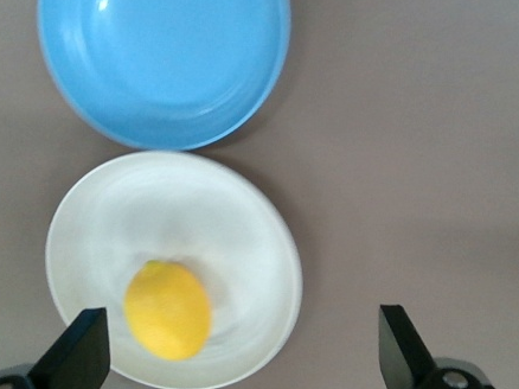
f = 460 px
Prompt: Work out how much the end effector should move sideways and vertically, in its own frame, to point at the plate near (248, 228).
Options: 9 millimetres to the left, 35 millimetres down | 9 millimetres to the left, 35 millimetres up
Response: 9 millimetres to the left, 35 millimetres down

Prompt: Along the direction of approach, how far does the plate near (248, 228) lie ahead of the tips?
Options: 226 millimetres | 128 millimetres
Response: 226 millimetres

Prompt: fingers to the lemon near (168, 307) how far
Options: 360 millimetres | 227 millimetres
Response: 227 millimetres

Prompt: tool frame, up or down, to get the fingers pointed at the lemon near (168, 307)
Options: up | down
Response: down

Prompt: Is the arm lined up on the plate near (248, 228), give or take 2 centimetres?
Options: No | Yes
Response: No

